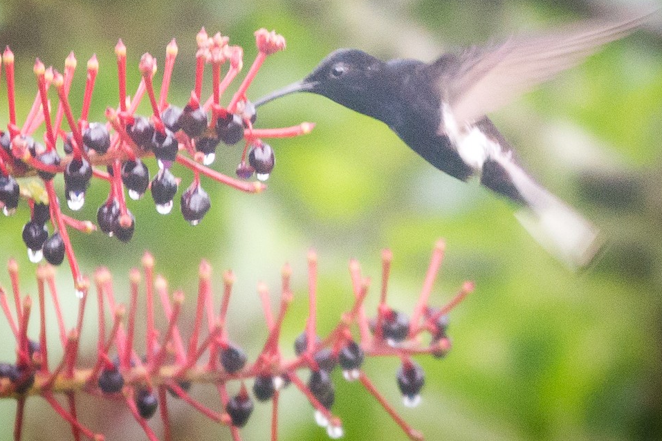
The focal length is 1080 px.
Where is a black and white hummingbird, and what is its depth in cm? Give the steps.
Location: (464, 120)
Endpoints: (328, 57), (597, 229)
Span in pixels = √((597 - 328)² + (229 - 57)²) = 319 px
Real span ≈ 10.3 cm
Depth = focal length × real span / span in pixels = 1080 × 10.3 / 319 = 34.9 cm
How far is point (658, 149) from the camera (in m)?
0.44
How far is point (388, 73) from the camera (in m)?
0.35
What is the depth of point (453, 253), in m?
0.43
